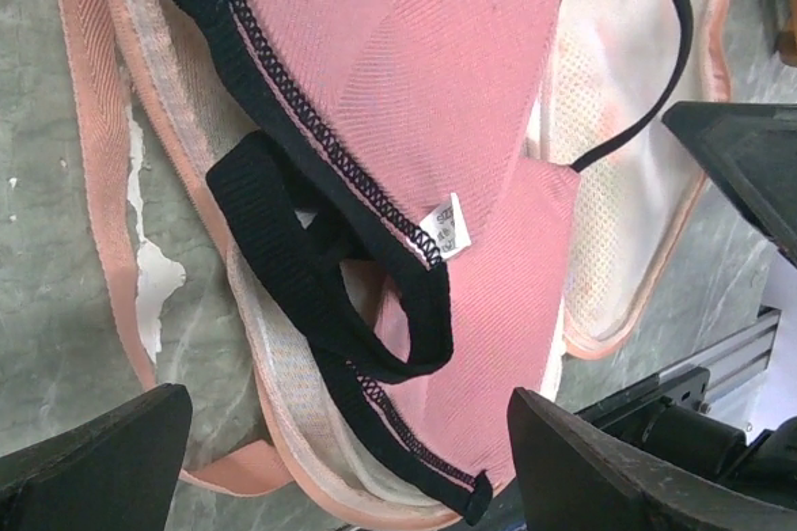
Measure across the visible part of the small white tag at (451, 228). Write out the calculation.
Actual size ≈ 1.5 cm
Edge pixels: (436, 207), (465, 248)
Apparent size = √((465 − 436)² + (248 − 207)²) = 50 px
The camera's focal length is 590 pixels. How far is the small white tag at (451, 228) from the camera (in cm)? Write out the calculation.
Distance from the camera = focal length × actual size / apparent size = 590 × 1.5 / 50 = 17.7 cm
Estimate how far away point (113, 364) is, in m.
0.183
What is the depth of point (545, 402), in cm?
12.8
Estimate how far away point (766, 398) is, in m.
0.649
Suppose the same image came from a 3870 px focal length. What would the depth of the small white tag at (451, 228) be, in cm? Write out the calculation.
Distance from the camera = focal length × actual size / apparent size = 3870 × 1.5 / 50 = 116.1 cm
